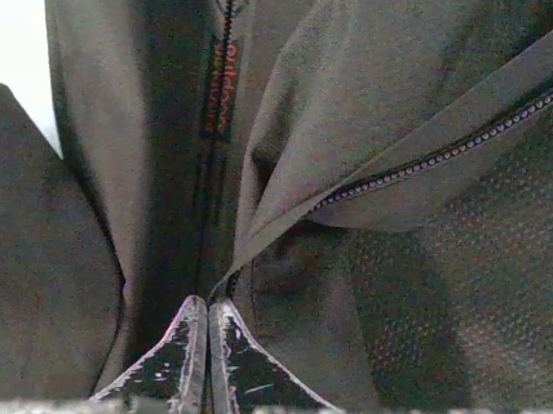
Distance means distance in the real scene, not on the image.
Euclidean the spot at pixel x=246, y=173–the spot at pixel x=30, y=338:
0.085 metres
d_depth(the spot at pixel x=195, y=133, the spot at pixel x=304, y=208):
0.029 metres
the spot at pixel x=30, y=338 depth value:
0.134 metres
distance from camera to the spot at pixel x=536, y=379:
0.191 metres
